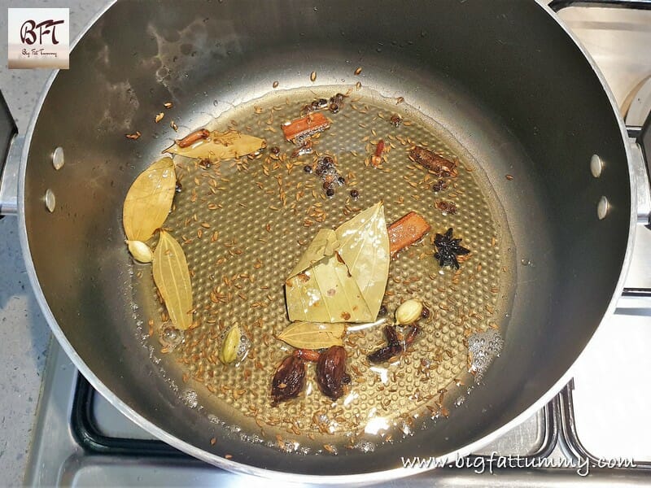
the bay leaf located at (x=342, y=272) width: 4.8 cm
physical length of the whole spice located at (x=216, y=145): 5.8 cm
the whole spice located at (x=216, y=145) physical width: 1.6 cm
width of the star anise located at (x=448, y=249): 1.9 cm
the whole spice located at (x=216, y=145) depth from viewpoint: 40.5 cm
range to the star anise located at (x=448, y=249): 38.1 cm
